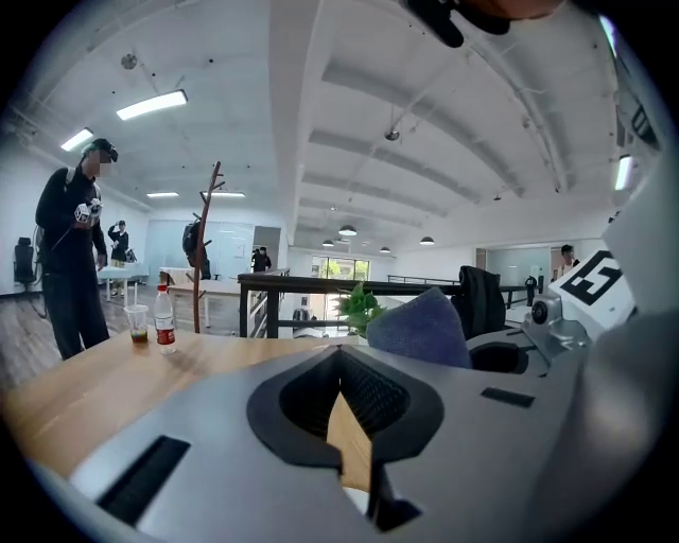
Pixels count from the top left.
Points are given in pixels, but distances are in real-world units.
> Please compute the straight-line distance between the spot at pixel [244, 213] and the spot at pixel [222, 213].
75 cm
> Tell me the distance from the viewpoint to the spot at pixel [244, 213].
459 cm
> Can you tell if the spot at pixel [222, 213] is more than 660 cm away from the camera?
No
